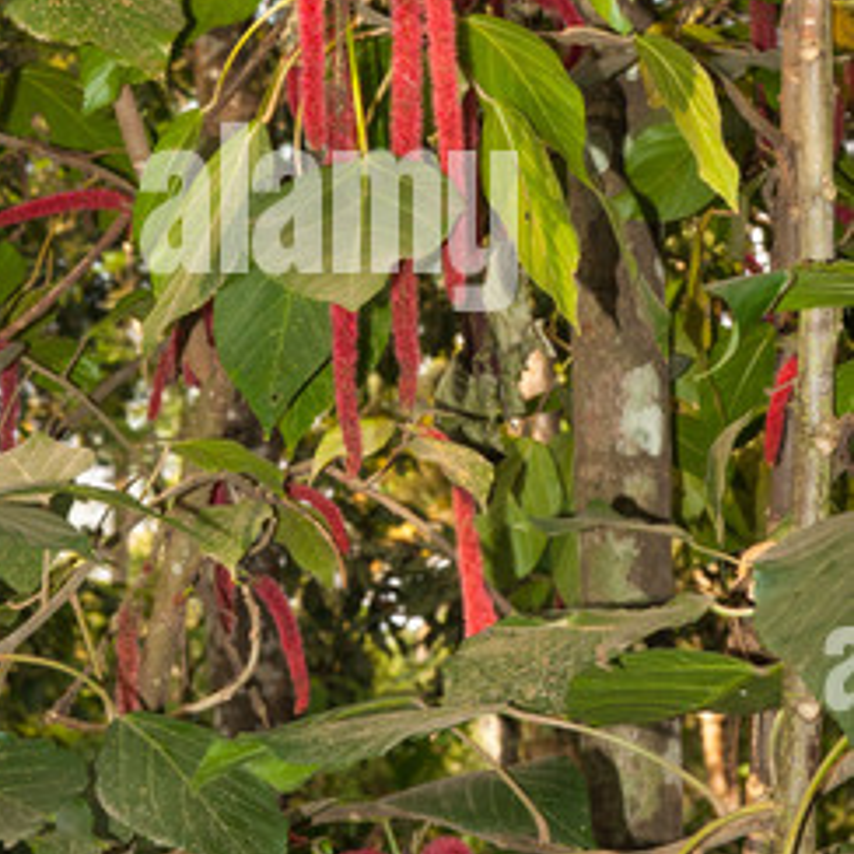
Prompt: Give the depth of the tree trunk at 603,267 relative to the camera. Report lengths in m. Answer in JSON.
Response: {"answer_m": 2.43}

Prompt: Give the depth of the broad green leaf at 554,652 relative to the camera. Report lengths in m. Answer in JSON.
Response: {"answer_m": 1.72}

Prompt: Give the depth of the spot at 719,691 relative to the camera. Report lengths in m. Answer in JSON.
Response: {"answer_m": 1.70}

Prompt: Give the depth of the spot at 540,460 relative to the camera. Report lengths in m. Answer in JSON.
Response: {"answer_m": 2.82}

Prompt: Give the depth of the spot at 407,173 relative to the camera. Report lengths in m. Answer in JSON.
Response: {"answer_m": 1.64}

